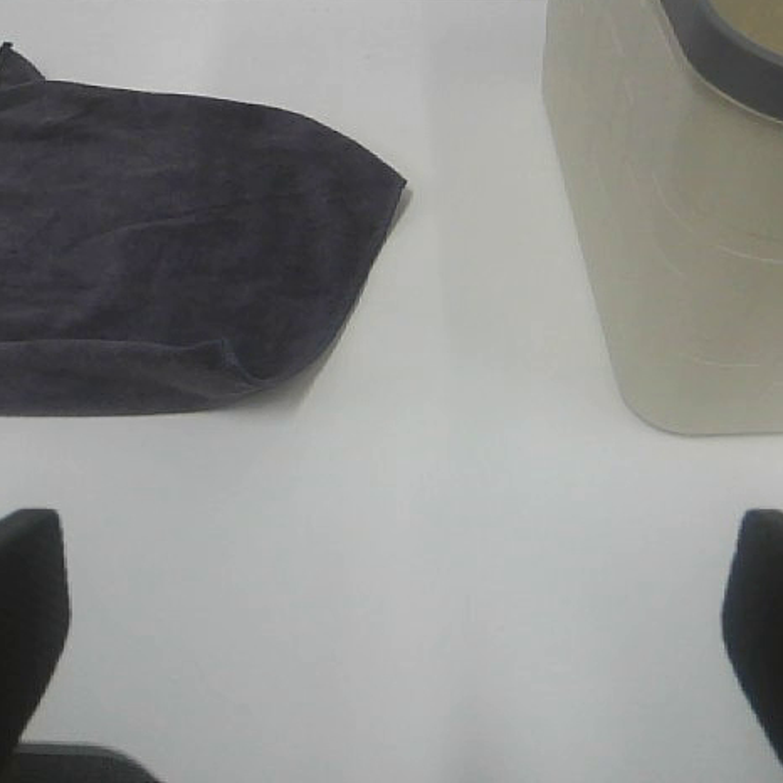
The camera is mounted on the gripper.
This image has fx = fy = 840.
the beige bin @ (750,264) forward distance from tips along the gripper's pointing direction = 199 mm
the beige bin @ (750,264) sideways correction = Right 135 mm
